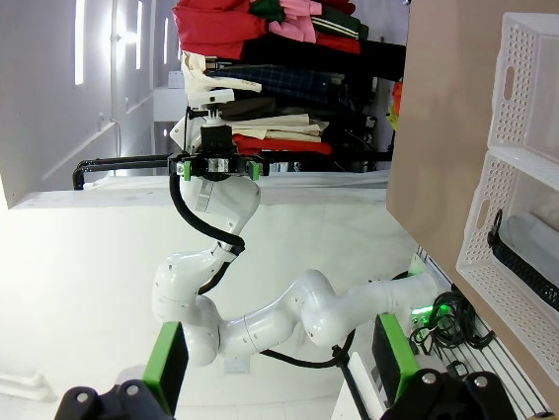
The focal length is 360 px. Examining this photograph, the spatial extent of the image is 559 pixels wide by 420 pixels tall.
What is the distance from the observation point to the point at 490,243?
0.45 meters

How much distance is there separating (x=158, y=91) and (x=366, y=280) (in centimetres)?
514.7

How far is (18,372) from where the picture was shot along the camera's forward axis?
2.18 meters

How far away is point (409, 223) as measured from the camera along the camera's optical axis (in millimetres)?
854

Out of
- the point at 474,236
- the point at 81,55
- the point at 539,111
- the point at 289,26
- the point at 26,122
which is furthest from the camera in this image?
the point at 81,55

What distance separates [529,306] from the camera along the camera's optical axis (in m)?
0.44

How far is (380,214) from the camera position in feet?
6.66

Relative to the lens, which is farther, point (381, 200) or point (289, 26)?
point (381, 200)

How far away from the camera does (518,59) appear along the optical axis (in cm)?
41.5

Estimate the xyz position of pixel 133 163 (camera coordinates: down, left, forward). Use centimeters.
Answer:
(-28.1, 86.7, 201.1)

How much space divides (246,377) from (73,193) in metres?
1.80

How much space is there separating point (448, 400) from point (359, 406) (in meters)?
1.26

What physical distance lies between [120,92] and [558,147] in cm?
458.0

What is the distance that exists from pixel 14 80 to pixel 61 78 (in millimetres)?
761

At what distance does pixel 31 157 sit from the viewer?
1.96 meters

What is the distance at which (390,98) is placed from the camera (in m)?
2.64

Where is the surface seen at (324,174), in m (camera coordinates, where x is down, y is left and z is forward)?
(-0.244, -0.307, 2.437)

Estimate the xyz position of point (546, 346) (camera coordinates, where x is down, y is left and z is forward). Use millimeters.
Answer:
(182, -366, 366)

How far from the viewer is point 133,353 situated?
217.4cm

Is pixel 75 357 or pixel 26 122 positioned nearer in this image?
pixel 26 122

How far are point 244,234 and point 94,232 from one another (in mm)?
840

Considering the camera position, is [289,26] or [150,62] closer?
[289,26]

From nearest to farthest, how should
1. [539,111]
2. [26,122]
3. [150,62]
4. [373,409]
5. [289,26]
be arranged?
[539,111]
[373,409]
[289,26]
[26,122]
[150,62]
